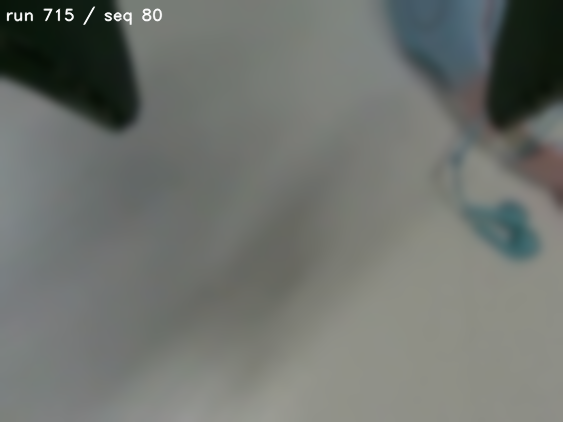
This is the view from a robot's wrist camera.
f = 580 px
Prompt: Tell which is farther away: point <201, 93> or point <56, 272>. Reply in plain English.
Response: Farther: point <201, 93>

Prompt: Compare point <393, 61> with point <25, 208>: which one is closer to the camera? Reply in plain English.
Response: Point <25, 208> is closest.

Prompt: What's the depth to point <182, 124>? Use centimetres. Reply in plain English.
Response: It's 29.0 centimeters away.

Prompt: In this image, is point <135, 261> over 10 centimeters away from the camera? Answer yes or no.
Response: yes

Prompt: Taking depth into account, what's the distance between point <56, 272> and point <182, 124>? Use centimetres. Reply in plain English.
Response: It comes to 9.1 centimeters.

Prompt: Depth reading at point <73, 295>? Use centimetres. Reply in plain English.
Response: I'd estimate 25.4 centimeters.

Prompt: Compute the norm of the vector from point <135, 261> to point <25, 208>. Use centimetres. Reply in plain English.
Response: My estimate is 5.3 centimeters.

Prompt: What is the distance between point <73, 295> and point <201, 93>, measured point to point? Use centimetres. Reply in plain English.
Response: That's roughly 11.7 centimeters.

